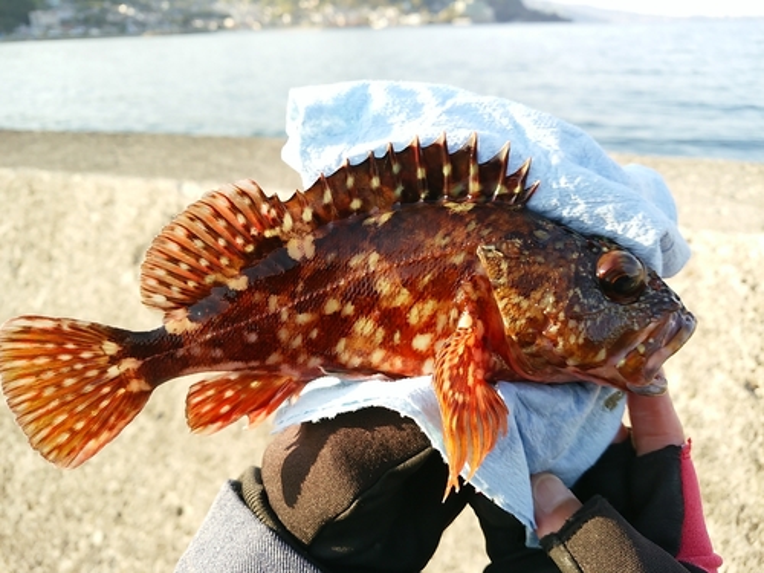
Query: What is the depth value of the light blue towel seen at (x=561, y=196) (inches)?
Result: 11.8 inches
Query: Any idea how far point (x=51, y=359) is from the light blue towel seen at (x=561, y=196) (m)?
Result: 0.177 metres
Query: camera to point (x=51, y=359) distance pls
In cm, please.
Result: 30.1 centimetres
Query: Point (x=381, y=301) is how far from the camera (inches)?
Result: 11.8 inches
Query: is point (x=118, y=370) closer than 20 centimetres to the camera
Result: no
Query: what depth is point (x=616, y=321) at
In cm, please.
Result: 28.4 centimetres
